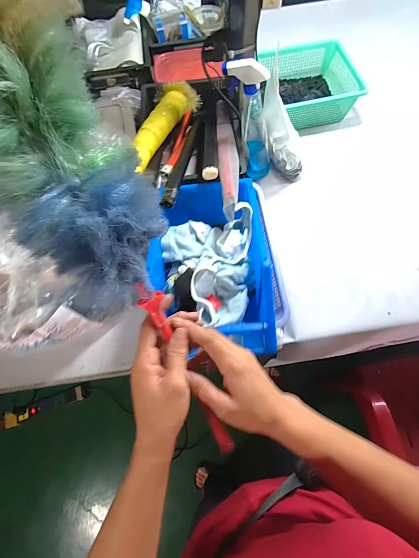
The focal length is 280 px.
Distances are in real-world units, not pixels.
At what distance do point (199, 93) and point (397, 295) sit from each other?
73.7 centimetres

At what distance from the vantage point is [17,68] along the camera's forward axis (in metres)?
0.230

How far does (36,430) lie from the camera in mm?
1281

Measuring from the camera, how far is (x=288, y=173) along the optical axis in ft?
2.453

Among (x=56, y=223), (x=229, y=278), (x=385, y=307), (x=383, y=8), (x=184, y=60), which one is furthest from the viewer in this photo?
(x=383, y=8)

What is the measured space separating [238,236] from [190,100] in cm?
51.5

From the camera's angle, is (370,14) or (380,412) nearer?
(380,412)

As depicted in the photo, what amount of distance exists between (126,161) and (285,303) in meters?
0.394

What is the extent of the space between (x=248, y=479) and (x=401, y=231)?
106.5 centimetres

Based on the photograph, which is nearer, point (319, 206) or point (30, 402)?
point (319, 206)

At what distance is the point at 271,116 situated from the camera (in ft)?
2.261

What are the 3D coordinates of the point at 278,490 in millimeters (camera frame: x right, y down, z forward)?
(99, 301, 401)

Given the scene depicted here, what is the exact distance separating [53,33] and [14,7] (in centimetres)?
3.1

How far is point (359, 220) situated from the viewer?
0.822 metres

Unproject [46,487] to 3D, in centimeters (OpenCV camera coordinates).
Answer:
(-73.8, 94.5, 127.9)

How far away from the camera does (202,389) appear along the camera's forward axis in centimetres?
27.8

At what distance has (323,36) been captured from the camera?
117.0cm

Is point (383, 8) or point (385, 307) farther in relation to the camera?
point (383, 8)

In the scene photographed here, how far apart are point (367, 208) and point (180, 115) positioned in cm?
60.4

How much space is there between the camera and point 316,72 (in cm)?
87.5

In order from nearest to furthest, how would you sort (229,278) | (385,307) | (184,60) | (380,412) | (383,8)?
(229,278) → (385,307) → (380,412) → (184,60) → (383,8)

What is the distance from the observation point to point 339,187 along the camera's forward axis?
0.880 m

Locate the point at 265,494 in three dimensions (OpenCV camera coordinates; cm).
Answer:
(7.8, 30.3, 39.6)
